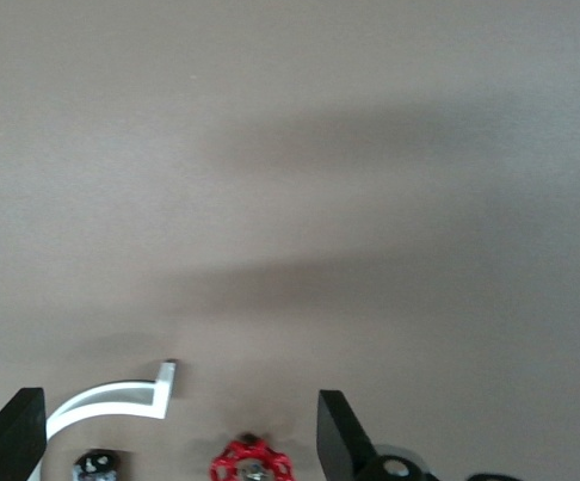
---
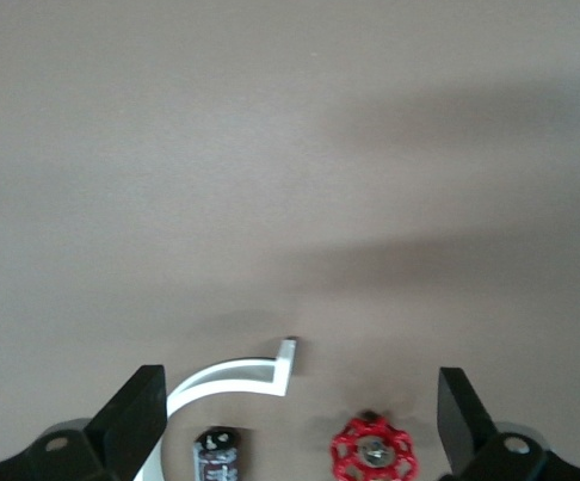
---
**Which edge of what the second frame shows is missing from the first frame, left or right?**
Left.

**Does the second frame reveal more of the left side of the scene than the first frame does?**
Yes.

